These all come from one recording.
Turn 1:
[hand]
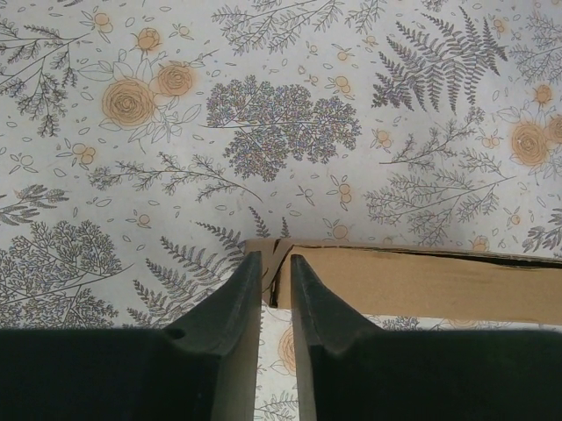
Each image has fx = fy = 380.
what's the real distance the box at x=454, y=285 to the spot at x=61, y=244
Best guess: 26.3cm.
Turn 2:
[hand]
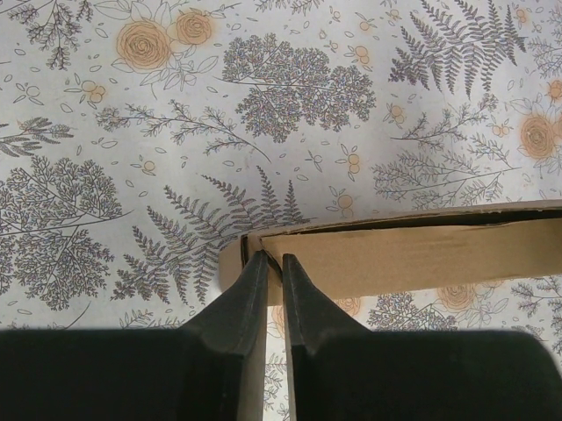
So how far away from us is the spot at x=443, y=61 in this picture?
Close to 34.7cm.
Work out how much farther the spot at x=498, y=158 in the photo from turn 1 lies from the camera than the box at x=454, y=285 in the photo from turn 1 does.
17.5cm more distance.
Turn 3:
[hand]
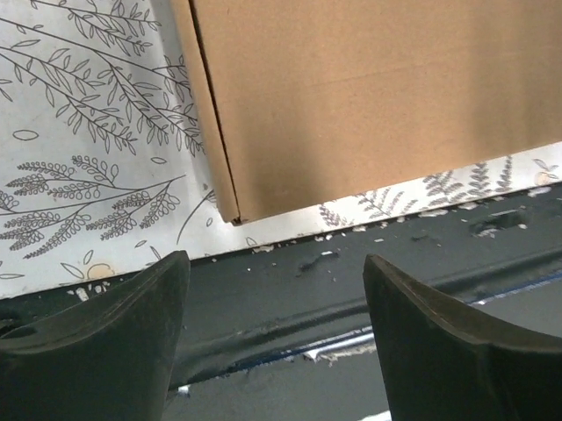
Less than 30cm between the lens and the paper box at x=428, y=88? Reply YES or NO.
YES
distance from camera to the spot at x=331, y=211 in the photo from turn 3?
It's about 18.0cm away.
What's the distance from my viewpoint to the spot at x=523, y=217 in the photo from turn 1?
It's roughly 35.1cm from the lens.
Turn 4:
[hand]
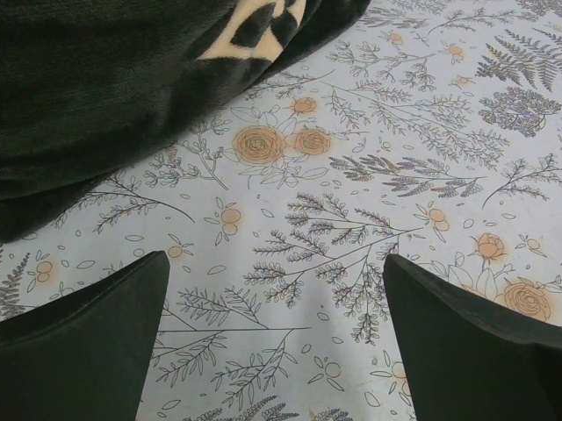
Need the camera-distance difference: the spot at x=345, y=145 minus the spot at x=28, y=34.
By about 10.3cm.
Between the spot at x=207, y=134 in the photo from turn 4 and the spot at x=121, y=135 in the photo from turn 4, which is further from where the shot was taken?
The spot at x=207, y=134 in the photo from turn 4, it's more distant.
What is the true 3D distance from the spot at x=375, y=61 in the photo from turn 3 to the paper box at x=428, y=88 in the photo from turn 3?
Somewhere around 2.4cm.
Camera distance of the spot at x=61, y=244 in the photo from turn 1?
That's 27.5cm.
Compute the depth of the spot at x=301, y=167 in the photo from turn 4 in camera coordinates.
The depth is 27.4cm.
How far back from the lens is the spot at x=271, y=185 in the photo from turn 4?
I'd estimate 26.4cm.
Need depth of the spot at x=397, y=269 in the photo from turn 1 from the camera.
Roughly 17.3cm from the viewpoint.
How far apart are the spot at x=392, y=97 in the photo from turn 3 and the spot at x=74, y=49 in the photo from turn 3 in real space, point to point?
approx 11.6cm
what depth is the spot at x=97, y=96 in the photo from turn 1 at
Close to 29.3cm.
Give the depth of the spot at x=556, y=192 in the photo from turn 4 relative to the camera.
26.8cm from the camera.
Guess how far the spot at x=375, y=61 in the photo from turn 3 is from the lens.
Looks like 13.3cm.
